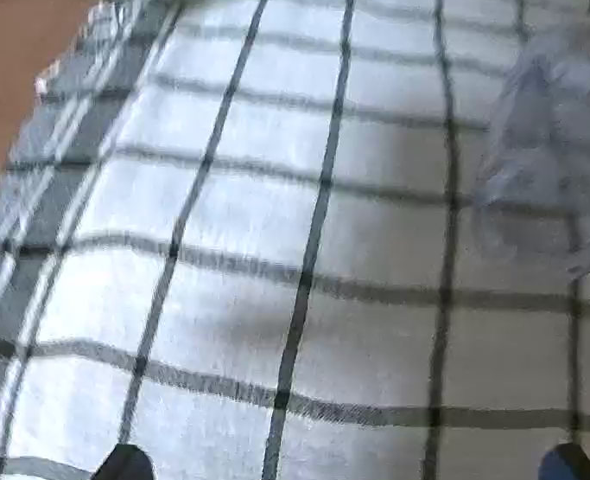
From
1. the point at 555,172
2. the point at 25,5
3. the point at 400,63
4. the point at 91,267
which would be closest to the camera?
the point at 555,172

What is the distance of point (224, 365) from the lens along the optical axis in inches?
8.32

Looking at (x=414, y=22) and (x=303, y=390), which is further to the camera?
(x=414, y=22)

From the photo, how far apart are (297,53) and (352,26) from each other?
45 mm

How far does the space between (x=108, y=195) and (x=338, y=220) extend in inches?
4.58

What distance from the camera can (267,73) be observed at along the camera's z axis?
11.93 inches

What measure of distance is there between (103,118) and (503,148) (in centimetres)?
21.6

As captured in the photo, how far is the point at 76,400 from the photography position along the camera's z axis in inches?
8.10

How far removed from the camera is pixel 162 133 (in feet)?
0.916

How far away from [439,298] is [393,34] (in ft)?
0.613

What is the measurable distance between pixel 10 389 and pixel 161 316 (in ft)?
0.263

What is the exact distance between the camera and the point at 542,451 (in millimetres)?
184

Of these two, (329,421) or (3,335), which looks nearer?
(329,421)

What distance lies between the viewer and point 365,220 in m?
0.244

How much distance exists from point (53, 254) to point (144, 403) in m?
0.092

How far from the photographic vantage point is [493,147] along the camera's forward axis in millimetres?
208

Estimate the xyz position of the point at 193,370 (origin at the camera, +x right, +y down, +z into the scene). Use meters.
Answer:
(-0.042, 0.053, 0.211)

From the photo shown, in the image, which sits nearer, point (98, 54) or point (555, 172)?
point (555, 172)

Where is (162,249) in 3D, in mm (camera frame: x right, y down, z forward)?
(-61, 4, 240)

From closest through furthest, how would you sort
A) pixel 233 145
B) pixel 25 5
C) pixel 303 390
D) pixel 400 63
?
pixel 303 390 → pixel 233 145 → pixel 400 63 → pixel 25 5

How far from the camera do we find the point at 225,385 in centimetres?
20.7

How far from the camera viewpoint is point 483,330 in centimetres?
21.3

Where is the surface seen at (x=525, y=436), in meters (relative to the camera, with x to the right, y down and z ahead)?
(0.092, 0.077, 0.188)
